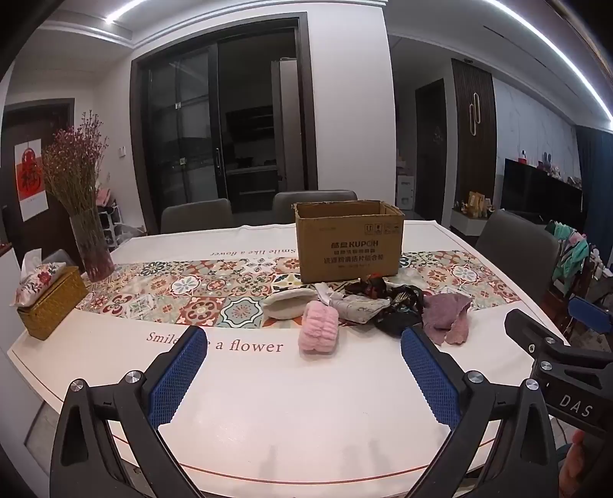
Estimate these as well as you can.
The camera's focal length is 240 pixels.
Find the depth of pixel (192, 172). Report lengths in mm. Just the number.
1711
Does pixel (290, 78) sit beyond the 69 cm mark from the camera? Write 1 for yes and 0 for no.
1
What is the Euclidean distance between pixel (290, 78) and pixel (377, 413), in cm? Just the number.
200
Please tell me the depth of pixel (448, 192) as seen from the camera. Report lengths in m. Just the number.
2.50
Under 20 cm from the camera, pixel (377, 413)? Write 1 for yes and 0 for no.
0
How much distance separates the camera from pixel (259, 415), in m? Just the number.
0.25
